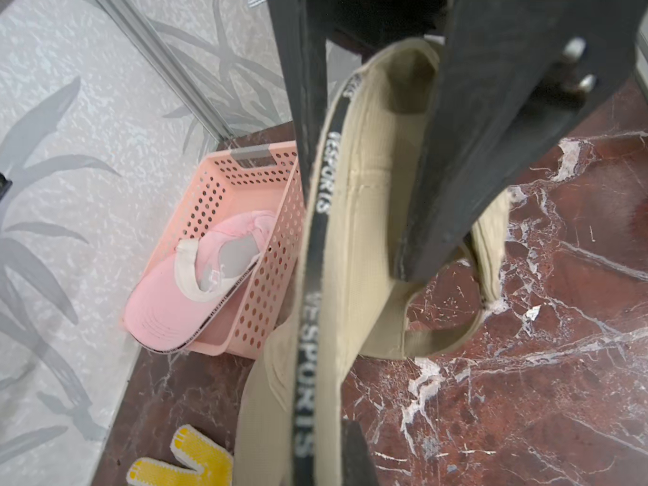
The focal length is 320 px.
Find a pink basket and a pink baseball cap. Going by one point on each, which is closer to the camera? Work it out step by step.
Pink basket: at (248, 178), depth: about 56.5 cm
Pink baseball cap: at (184, 289), depth: about 44.2 cm
Comparison: 44.2 < 56.5
Closer to the camera: pink baseball cap
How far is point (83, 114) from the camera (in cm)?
51.7
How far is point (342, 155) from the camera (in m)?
0.083
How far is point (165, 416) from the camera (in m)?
0.439
